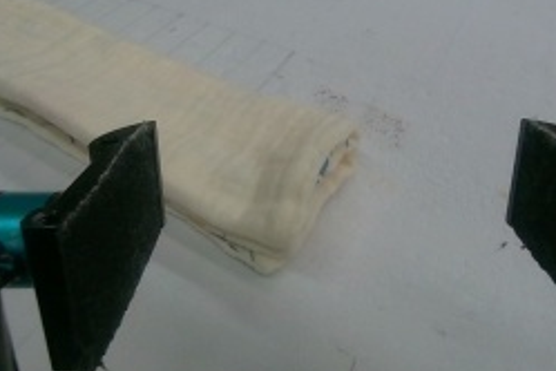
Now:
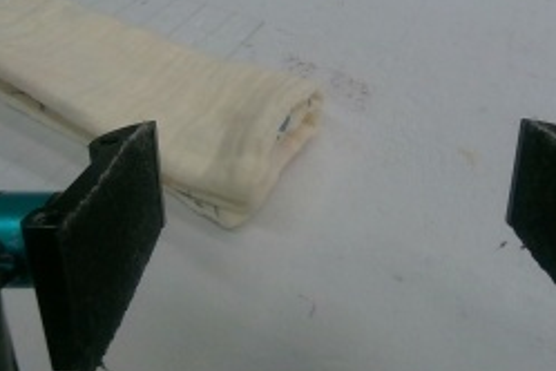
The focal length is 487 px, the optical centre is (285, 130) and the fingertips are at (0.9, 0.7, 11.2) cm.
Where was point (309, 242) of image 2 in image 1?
[347, 290]
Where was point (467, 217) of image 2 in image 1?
[510, 266]
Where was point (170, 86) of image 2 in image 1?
[203, 121]
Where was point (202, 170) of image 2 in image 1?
[238, 214]
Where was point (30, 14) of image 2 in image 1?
[60, 42]
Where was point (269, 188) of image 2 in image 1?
[306, 233]
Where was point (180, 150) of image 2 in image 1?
[215, 191]
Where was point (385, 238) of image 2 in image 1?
[425, 287]
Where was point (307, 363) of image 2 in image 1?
out of view
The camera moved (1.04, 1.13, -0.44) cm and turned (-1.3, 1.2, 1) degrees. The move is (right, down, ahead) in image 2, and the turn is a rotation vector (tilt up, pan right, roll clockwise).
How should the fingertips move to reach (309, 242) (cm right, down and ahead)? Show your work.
In image 1: (347, 290)
Lens distortion: small
Without the rotation = (347, 290) rotated by (1.3, -1.2, -1) degrees = (339, 276)
Shift in y = 276 - 242 = 34 px
Pixels from centre = 276 - 130 = 146 px
Depth = (focal length * move down - pixels from centre * move ahead) / shift = (487 * 1.13 - 146 * (-0.44)) / 34 = (550.31 - (-64.24)) / 34 = 614.55 / 34 = 18.1 cm
Right of the camera = (x - centre x) * depth / focal length = (309 - 285) * 18.1 / 487 = 0.9 cm
Down from the camera = (y - centre y) * depth / focal length = (242 - 130) * 18.1 / 487 = 4.2 cm
From the fingertips = (right, down, depth) - fingertips = (0.9, 4.2, 18.1) - (0.9, 0.7, 11.2) = (0.0, 3.5, 6.9) cm
Would the fingertips close on that exact spot? no
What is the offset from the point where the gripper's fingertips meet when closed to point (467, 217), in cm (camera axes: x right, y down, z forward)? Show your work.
In image 1: (510, 266)
Lens distortion: small
Without the rotation = (510, 266) rotated by (1.3, -1.2, -1) degrees = (499, 249)
Shift in x = 499 - 467 = 32 px
Pixels from centre = 499 - 285 = 214 px
Depth = (focal length * move right - pixels from centre * move ahead) / shift = (487 * 1.04 - 214 * (-0.44)) / 32 = (506.48 - (-94.16)) / 32 = 600.64 / 32 = 18.8 cm
Right of the camera = (x - centre x) * depth / focal length = (467 - 285) * 18.8 / 487 = 7.0 cm
Down from the camera = (y - centre y) * depth / focal length = (217 - 130) * 18.8 / 487 = 3.4 cm
From the fingertips = (right, down, depth) - fingertips = (7.0, 3.4, 18.8) - (0.9, 0.7, 11.2) = (6.1, 2.7, 7.6) cm
Would the fingertips close on that exact spot? no
